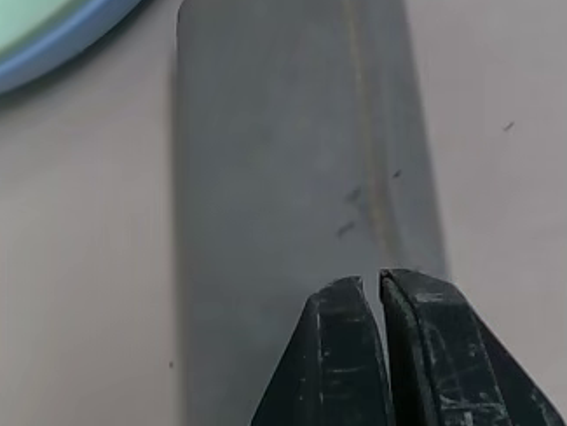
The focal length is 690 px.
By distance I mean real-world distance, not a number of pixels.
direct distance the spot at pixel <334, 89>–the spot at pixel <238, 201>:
3 cm
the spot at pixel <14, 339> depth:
20 cm
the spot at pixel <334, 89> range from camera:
15 cm
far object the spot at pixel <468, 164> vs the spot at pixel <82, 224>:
the spot at pixel <82, 224>
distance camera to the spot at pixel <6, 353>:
19 cm
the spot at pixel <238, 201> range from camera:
15 cm
